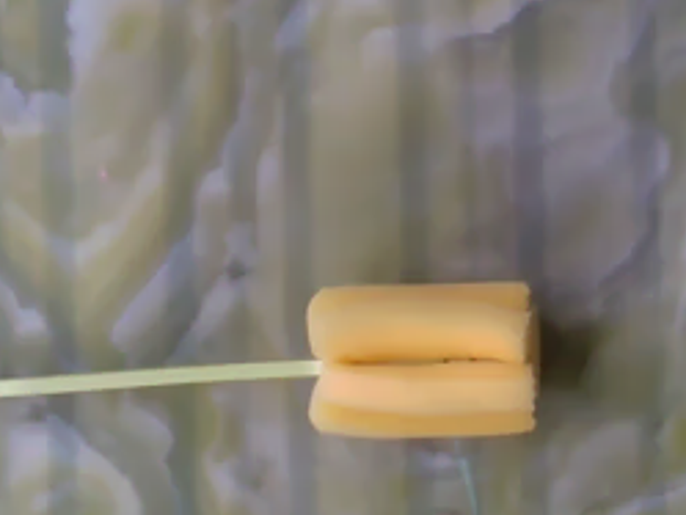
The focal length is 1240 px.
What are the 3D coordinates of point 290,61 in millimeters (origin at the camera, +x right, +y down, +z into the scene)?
(-17, -66, 424)

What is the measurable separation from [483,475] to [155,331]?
12.0 cm

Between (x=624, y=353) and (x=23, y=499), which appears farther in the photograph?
(x=23, y=499)

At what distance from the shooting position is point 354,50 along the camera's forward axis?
421 mm

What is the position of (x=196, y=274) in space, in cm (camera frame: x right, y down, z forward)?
(-4.8, 0.5, 43.2)

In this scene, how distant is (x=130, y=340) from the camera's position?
43.5cm

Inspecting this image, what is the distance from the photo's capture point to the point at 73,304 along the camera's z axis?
43.8cm

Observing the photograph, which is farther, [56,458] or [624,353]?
[56,458]

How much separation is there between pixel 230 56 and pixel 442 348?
0.407 ft

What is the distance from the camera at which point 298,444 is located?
16.88 inches

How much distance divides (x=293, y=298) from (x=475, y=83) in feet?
0.311

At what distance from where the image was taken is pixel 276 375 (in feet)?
1.385

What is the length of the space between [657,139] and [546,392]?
0.307 ft

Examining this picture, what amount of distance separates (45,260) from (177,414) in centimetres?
6.8

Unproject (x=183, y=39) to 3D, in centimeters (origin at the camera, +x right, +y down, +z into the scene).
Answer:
(-5.3, -7.3, 42.9)

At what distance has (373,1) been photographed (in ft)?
1.377

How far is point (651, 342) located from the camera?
41.1cm

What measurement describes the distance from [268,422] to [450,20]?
0.149 m

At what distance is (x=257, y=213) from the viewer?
428mm

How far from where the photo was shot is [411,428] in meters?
0.389
